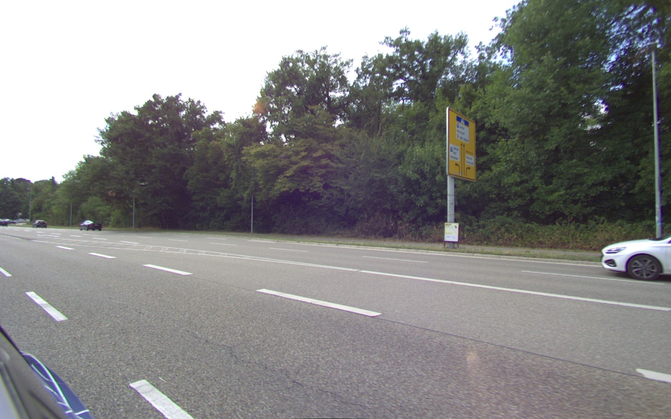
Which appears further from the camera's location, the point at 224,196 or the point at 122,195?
the point at 122,195

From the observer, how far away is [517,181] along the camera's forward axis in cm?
1980

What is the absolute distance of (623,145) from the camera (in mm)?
17535

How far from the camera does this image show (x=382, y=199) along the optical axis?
2505cm

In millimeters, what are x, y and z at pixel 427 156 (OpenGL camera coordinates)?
(6150, 3183, -21979)

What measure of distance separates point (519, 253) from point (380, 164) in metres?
12.4

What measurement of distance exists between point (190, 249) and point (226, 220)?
87.9ft

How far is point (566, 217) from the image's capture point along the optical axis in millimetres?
21288

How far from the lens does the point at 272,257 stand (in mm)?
14364

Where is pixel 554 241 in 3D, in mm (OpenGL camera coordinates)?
(11026, -1562, -17156)

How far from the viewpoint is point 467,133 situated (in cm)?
1754

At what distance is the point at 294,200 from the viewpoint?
37255 mm

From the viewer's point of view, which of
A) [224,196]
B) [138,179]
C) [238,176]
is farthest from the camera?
[138,179]

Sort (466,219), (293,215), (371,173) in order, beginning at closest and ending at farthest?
(466,219) → (371,173) → (293,215)

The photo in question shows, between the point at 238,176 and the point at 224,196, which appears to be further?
the point at 224,196

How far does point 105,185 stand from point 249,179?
762 inches

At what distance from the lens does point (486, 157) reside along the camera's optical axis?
23.3 m

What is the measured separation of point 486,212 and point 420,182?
14.2 feet

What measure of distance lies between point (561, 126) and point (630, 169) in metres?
3.74

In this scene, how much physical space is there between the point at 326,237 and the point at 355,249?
421 inches

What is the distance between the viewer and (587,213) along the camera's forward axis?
18.4 meters

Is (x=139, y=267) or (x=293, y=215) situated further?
(x=293, y=215)

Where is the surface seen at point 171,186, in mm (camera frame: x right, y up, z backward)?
(-20620, 2701, -45107)
